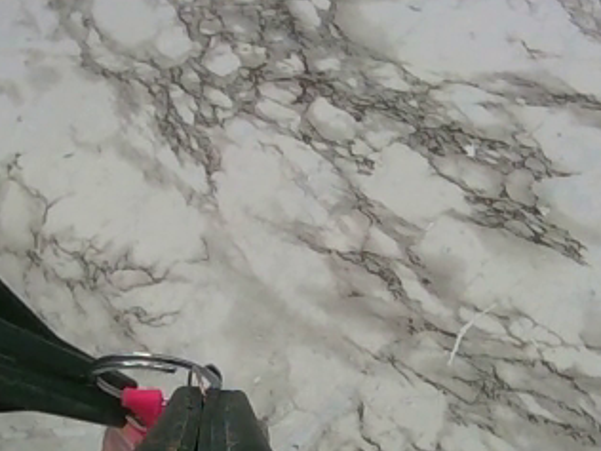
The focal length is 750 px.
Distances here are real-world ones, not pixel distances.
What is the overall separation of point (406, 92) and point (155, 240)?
0.18 meters

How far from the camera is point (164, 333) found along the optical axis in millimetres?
383

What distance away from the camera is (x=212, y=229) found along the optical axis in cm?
42.1

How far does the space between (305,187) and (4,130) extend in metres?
0.21

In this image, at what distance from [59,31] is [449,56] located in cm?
27.4

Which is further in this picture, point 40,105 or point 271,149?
point 40,105

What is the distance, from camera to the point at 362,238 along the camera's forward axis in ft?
1.33

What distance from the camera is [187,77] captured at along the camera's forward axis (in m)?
0.50

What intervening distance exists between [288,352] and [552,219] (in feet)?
0.51

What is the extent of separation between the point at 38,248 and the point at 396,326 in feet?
0.69

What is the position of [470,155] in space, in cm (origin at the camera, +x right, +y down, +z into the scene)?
(9.4, -3.8, 43.3)

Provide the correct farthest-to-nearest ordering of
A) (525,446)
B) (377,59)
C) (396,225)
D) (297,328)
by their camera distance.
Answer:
(377,59), (396,225), (297,328), (525,446)

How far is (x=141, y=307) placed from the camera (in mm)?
394

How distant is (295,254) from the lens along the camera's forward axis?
0.41 m

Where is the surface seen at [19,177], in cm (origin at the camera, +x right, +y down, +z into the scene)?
(-17.6, -3.0, 46.1)

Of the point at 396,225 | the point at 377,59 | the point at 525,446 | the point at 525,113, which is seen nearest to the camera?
the point at 525,446

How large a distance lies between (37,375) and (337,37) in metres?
0.38

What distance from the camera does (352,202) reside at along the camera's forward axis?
421 millimetres

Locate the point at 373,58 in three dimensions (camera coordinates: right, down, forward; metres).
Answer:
(0.045, -0.103, 0.489)

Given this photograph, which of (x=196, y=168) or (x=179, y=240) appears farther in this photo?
(x=196, y=168)

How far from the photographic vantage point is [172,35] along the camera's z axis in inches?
20.70

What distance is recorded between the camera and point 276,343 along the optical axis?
372 millimetres

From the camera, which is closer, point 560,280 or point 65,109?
point 560,280
